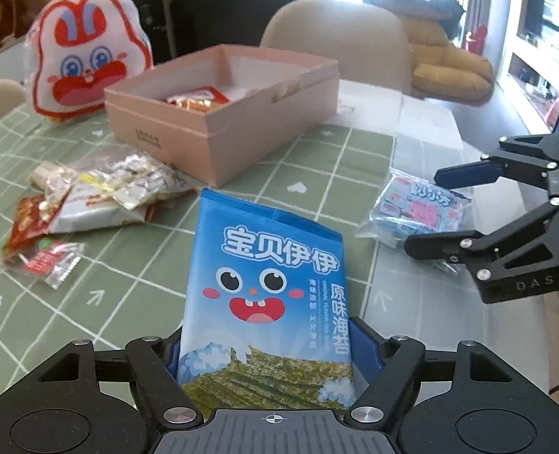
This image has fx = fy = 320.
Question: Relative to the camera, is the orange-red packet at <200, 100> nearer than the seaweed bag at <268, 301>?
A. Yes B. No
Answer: B.

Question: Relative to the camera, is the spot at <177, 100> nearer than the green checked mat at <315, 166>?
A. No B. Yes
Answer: A.

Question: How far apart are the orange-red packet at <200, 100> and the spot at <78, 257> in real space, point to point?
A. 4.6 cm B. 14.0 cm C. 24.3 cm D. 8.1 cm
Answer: C.

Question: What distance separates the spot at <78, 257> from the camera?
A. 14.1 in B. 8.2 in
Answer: B.

